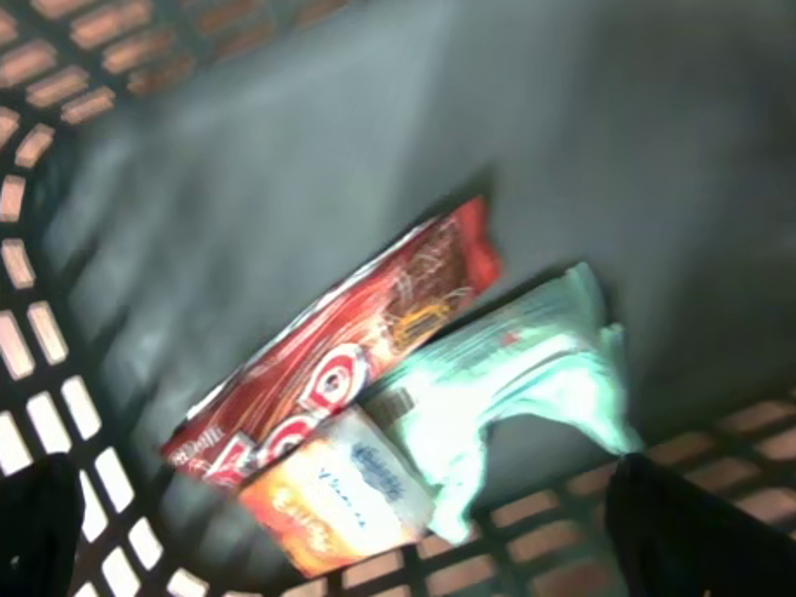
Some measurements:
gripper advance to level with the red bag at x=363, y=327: 12.7 cm
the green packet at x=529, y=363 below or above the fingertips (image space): above
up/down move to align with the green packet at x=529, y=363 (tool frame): 5.2 cm down
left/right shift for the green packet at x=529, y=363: 7.4 cm to the right
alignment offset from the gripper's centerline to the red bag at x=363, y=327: 0.9 cm to the right, then 4.3 cm down
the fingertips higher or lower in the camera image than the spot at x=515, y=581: higher
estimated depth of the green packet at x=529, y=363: 22.0 cm
